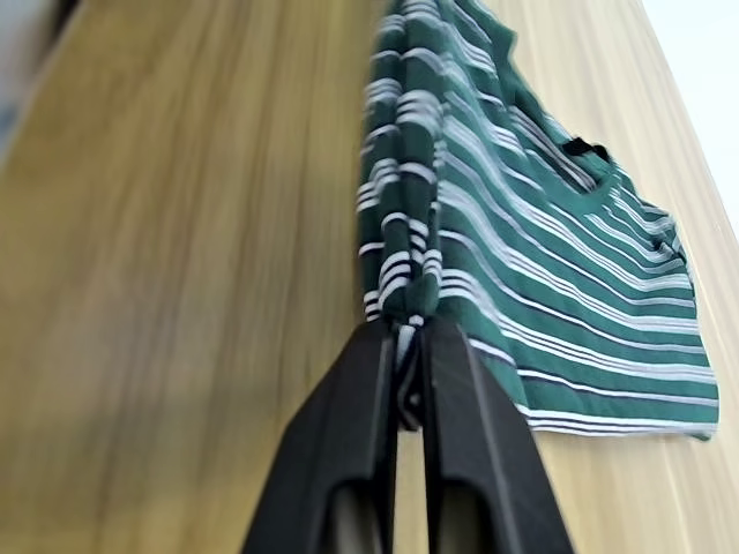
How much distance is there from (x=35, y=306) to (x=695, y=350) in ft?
1.339

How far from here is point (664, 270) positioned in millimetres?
310

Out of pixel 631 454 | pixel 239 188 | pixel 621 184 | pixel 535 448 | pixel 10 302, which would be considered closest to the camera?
pixel 535 448

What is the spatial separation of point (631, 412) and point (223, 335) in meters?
0.246

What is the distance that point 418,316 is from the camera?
0.087 m

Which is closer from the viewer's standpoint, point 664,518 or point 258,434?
point 258,434

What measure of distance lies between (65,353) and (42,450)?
25 mm

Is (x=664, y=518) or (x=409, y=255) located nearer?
(x=409, y=255)

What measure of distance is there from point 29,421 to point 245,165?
0.104 m

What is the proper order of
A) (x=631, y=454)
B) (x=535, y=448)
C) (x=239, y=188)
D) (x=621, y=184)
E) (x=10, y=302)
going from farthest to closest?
1. (x=621, y=184)
2. (x=631, y=454)
3. (x=239, y=188)
4. (x=10, y=302)
5. (x=535, y=448)

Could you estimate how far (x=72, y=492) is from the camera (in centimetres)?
9.0

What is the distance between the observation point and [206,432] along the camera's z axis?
4.18 inches

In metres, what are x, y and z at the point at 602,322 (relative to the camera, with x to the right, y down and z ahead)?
(0.153, 0.018, 0.235)

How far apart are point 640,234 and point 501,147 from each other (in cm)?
18.4

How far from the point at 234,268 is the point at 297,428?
78 mm

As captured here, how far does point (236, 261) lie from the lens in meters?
0.124

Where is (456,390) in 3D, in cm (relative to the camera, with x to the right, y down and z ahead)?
(1.5, 1.8, 6.5)

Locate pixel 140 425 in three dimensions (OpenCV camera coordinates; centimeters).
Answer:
(-6.6, 3.7, 10.0)

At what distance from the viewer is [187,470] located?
0.102 metres

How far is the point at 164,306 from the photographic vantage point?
110 mm

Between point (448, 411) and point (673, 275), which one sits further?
point (673, 275)

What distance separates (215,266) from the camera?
121 mm

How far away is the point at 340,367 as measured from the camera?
0.071 m
